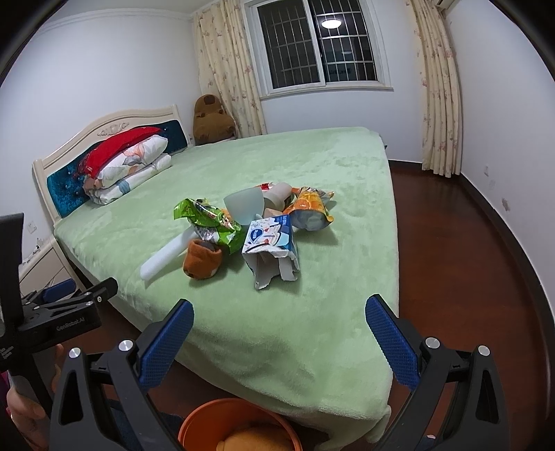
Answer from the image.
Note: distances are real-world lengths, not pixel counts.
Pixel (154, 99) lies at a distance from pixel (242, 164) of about 187.9cm.
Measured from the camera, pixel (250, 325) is 21.3cm away.
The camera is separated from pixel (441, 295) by 69.1cm.
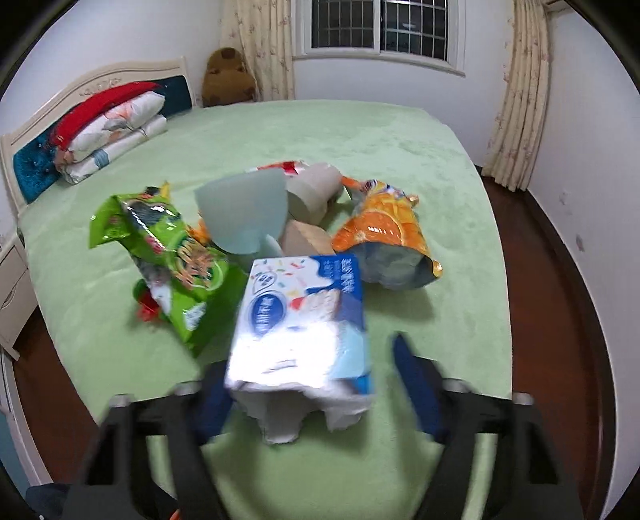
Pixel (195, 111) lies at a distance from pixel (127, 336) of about 220.4cm.
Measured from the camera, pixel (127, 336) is 13.6cm away.
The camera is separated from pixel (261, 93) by 180.0cm.
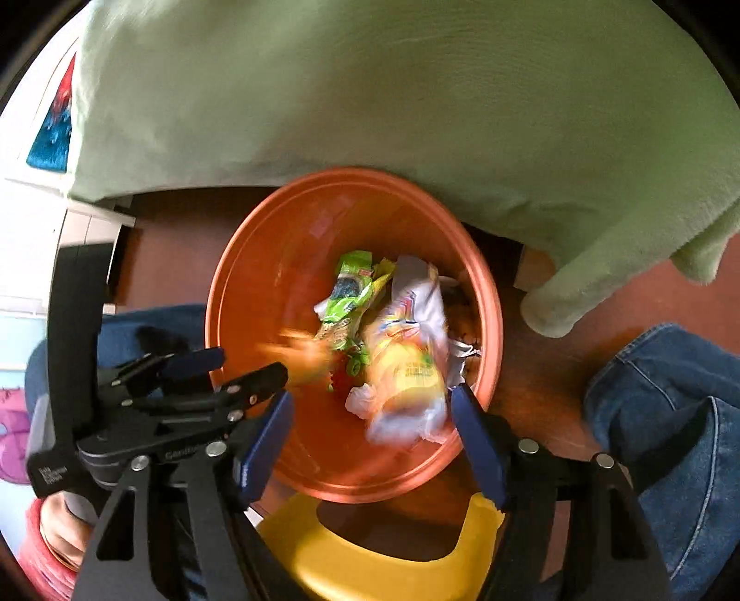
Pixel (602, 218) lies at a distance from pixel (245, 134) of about 20.3cm.
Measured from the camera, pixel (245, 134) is 14.0cm away.
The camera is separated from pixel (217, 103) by 10.6cm.
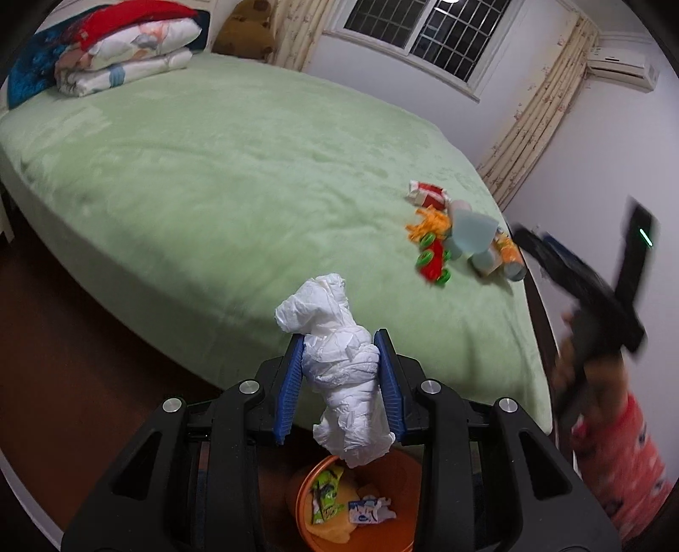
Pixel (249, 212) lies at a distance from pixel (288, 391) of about 21.3cm.
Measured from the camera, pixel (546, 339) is 118.5cm away.
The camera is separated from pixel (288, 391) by 7.8cm.
